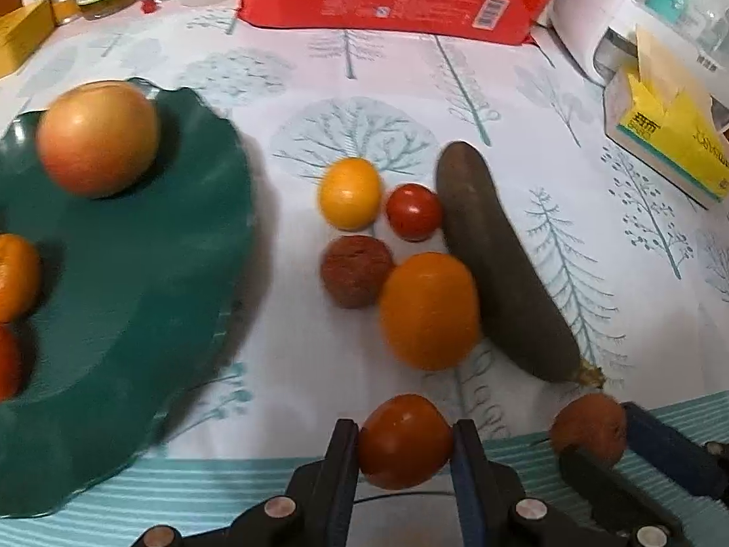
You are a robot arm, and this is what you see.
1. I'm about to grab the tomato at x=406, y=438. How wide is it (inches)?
Around 1.1 in, I'd say.
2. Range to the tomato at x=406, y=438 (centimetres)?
Depth: 11.0 cm.
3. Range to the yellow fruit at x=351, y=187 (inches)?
Looks like 6.8 in.
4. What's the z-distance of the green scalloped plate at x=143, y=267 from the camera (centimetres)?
Maybe 15.7 cm.
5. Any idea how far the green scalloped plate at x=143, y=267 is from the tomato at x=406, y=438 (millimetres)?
~141 mm
